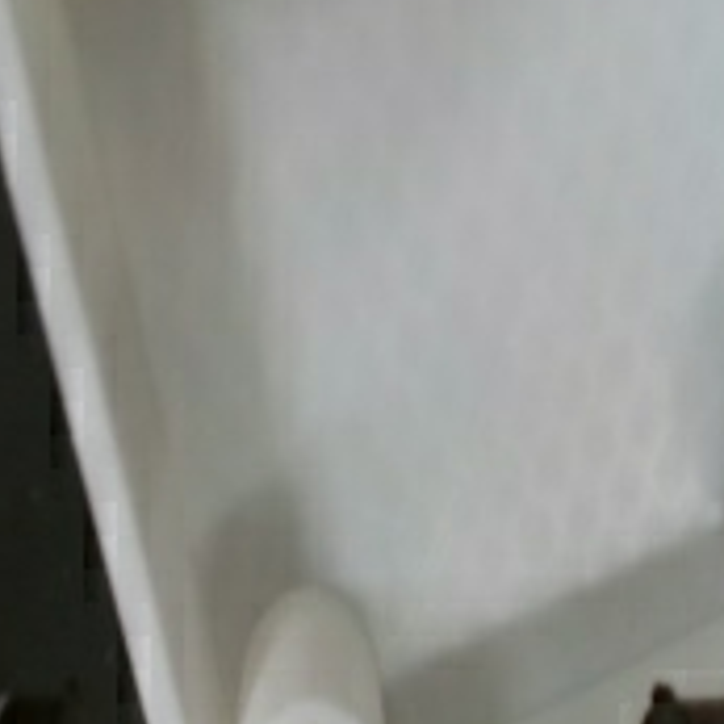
Depth of the board at pixel (479,311) from the viewer (centimeters)? Answer in a sentence.
The board at pixel (479,311) lies at roughly 14.3 cm from the camera.
Let me know the depth of point (39,311). Report lengths in centimeters. Answer in a sentence.
The picture puts point (39,311) at a depth of 13.6 cm.
point (395,675) or point (85,315) nearer to camera
Answer in a sentence.
Of point (85,315) and point (395,675), the one nearer the lens is point (85,315).
For the log: distance between point (395,675) and the board at pixel (479,311) (centimeters)? Answer in a sentence.
The Euclidean distance from point (395,675) to the board at pixel (479,311) measures 5.3 cm.
